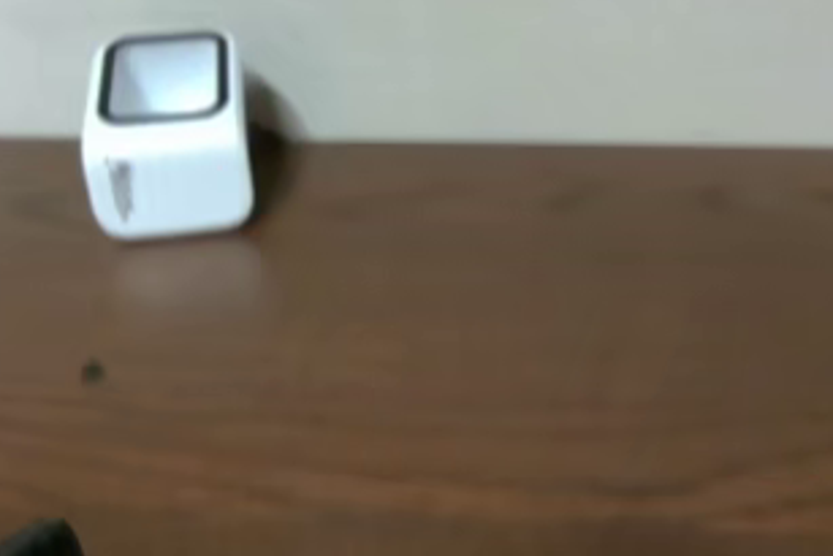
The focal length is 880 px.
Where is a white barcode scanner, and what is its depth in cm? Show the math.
Pixel: (161, 131)
Edges: (83, 143), (242, 127)
Apparent size = √((242 - 83)² + (143 - 127)²) = 160 px
Physical size ≈ 8.3 cm
Depth = focal length × physical size / apparent size = 880 × 8.3 / 160 = 45.7 cm
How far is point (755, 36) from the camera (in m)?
0.549
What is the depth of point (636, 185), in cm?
54.7
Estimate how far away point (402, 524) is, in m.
0.317
